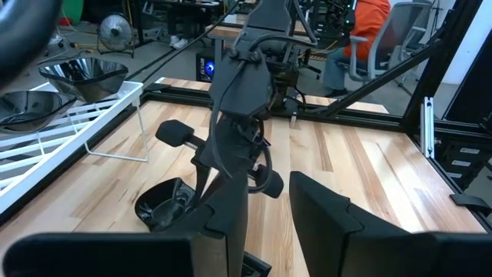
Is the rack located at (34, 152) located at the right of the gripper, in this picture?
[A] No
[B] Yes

[A]

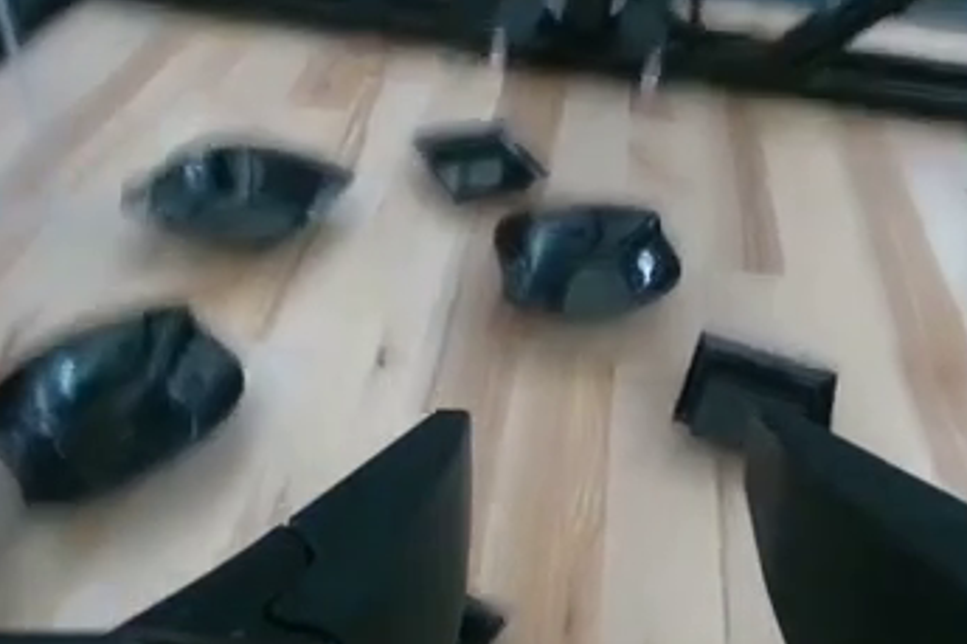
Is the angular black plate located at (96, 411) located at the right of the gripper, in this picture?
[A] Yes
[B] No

[B]

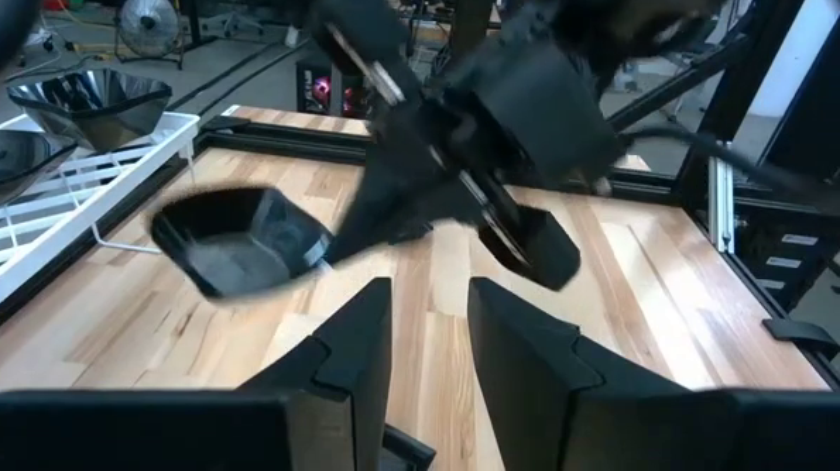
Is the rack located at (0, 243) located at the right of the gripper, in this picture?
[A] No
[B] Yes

[A]

